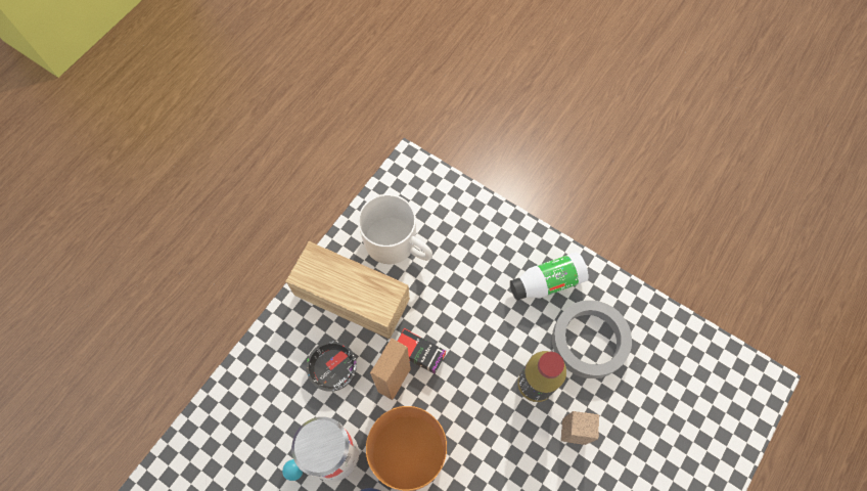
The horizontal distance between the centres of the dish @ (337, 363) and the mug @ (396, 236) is 20.4 centimeters.
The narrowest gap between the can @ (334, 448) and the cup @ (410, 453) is 1.6 centimeters.
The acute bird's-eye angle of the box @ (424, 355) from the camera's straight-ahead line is 62°.
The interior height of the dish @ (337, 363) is 1.5 centimeters.
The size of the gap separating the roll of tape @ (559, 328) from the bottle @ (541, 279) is 2.4 centimeters.
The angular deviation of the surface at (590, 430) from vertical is 90°.
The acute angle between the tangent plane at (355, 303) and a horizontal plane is 0°.
